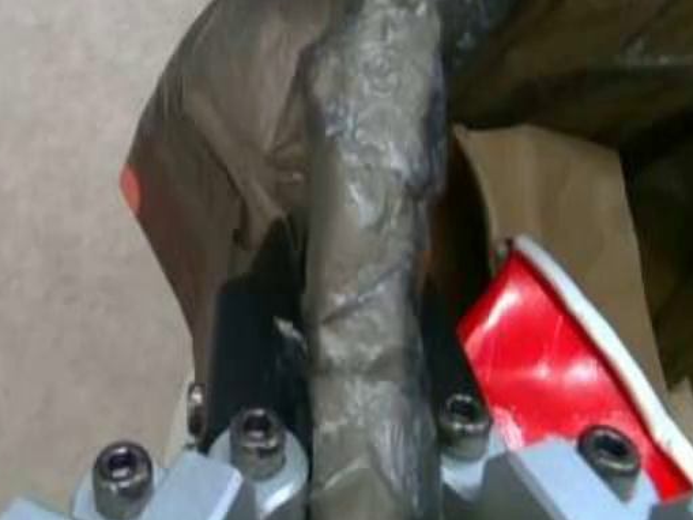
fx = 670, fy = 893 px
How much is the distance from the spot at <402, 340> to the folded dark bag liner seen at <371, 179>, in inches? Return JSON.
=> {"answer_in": 0.8}
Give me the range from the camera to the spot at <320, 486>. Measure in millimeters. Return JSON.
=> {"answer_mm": 101}
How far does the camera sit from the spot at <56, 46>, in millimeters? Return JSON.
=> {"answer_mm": 674}
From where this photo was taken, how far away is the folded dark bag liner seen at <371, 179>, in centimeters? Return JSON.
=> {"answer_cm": 11.4}
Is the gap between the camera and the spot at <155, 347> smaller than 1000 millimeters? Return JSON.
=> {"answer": true}
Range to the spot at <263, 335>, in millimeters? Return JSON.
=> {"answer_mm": 122}
